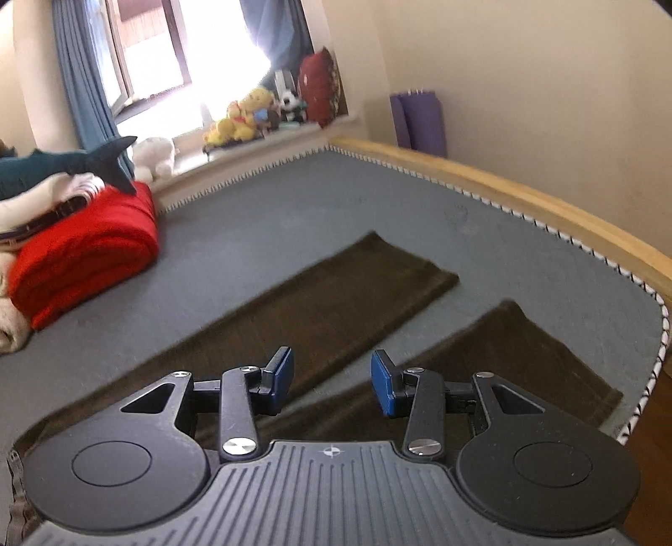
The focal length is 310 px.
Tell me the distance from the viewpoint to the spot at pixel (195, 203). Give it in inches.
Close to 51in.
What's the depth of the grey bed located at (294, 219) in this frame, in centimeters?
91cm, roughly.
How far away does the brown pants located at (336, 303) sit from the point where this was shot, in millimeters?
About 541mm.
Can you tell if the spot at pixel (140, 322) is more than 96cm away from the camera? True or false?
False
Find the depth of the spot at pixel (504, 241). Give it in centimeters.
57cm from the camera.
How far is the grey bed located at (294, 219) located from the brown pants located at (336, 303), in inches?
Somewhere around 17in.
